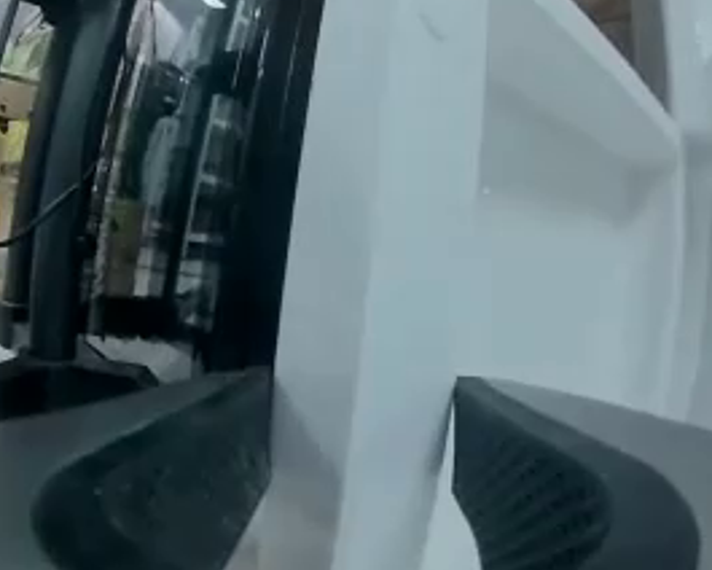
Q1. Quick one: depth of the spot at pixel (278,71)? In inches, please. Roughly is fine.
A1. 16in

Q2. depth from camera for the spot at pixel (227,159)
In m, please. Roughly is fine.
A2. 0.42m

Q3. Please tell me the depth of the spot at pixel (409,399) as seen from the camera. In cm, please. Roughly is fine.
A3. 9cm

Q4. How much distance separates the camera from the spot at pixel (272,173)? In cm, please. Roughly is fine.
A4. 43cm

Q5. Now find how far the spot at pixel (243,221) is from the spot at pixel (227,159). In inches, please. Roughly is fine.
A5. 3in

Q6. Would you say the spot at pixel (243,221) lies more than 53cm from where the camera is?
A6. No

